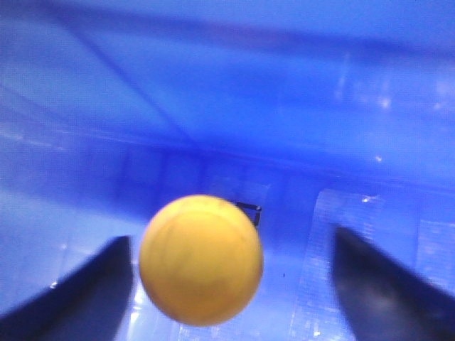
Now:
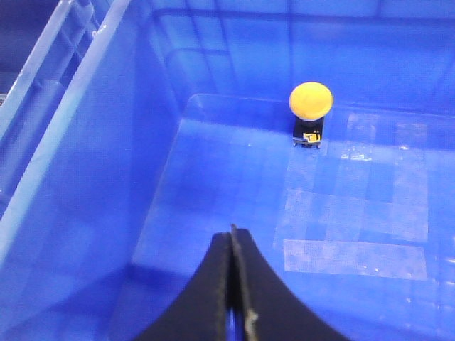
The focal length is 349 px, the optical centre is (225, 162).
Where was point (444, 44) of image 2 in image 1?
out of view
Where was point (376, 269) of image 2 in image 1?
out of view
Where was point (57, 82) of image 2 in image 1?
out of view
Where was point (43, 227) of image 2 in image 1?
out of view
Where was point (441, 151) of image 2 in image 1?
out of view
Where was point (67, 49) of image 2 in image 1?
out of view
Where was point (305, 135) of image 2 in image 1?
hidden
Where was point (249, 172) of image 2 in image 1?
hidden
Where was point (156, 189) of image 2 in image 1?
out of view
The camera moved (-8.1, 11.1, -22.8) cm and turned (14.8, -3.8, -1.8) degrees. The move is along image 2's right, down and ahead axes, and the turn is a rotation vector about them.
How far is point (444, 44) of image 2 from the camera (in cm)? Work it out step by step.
Same point in image 1: out of view, so can't triangulate
Estimated depth ≈ 28.8 cm
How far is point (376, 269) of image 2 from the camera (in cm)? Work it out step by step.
Same point in image 1: out of view, so can't triangulate
Estimated depth ≈ 32.7 cm
